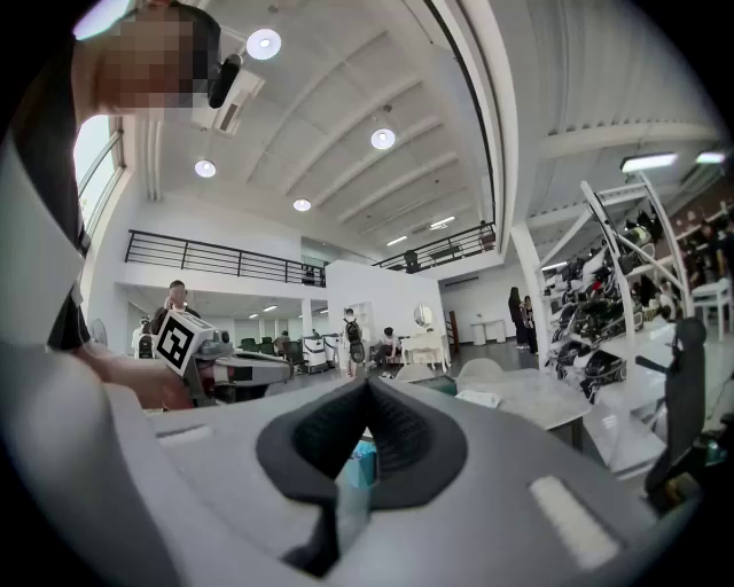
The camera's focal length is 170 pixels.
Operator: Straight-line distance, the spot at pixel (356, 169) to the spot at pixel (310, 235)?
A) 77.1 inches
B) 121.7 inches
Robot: B) 121.7 inches
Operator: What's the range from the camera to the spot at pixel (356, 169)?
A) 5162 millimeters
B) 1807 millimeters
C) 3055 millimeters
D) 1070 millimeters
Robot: A) 5162 millimeters
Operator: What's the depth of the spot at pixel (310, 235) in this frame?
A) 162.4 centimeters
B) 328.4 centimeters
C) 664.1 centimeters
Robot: C) 664.1 centimeters
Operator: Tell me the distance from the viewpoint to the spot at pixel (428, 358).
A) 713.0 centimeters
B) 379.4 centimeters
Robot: B) 379.4 centimeters
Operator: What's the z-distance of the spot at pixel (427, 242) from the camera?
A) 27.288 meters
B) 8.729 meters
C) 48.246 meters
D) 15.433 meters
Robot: B) 8.729 meters
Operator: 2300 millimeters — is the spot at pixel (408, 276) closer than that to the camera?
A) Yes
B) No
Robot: B) No
